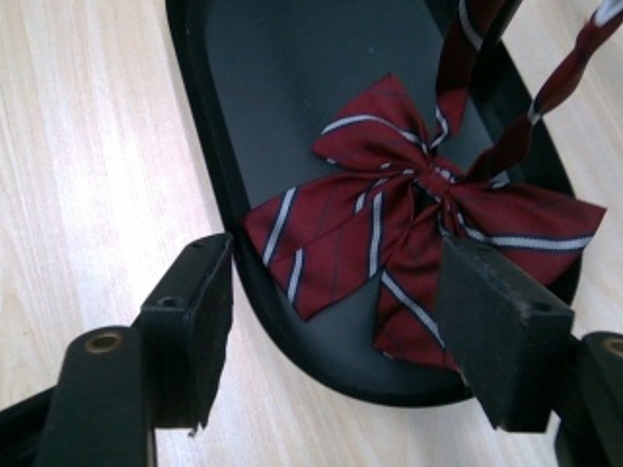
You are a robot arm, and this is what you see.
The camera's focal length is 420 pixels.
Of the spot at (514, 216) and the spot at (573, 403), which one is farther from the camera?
spot at (514, 216)
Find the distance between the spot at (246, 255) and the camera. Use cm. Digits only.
21.9
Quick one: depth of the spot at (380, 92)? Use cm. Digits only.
22.5
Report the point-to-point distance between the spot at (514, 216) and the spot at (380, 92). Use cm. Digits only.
9.3
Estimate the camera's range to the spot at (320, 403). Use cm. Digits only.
20.7
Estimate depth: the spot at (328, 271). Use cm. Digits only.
21.4
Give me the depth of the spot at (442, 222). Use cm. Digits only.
19.9
